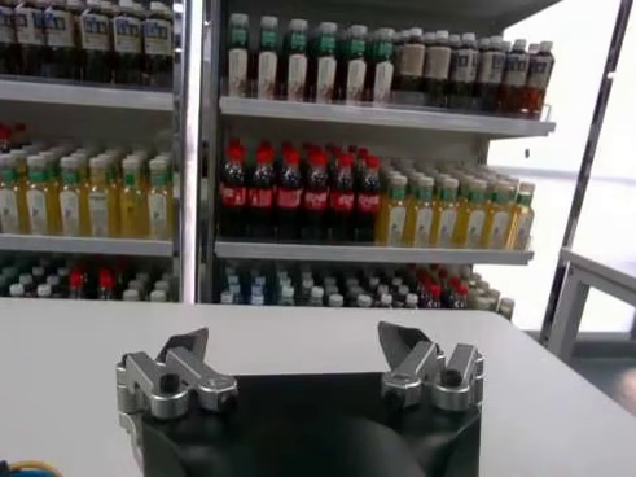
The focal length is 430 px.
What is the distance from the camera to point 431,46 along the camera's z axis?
1102 mm

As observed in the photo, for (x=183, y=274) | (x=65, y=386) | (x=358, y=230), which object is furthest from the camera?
(x=358, y=230)

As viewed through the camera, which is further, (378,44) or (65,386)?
(378,44)

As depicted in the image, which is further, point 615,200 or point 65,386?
point 615,200

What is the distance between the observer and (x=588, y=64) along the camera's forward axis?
1.650m

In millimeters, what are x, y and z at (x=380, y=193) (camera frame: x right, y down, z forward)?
(164, -120, 1157)

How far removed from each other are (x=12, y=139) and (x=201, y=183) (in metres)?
0.591

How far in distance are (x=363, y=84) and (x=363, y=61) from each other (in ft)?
0.181

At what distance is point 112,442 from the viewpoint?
31.8 cm

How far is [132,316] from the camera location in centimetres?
51.4

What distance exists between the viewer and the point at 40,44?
941mm

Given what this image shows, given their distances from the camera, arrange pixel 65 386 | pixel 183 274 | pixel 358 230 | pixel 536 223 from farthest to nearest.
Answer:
pixel 536 223 > pixel 358 230 > pixel 183 274 > pixel 65 386

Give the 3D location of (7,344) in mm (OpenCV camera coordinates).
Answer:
(-333, 113, 426)

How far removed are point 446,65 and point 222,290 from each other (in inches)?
33.36

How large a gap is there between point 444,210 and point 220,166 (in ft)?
2.005

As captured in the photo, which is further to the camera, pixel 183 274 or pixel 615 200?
pixel 615 200

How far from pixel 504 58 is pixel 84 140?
1227mm

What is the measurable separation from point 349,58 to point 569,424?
930 millimetres

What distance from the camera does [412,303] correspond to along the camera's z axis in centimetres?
119.9

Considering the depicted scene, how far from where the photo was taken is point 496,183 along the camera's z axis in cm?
119.4

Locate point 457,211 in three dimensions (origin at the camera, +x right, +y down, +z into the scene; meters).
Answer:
(0.378, -0.072, 1.187)

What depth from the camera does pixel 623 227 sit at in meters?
2.003

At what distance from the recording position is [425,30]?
53.34 inches
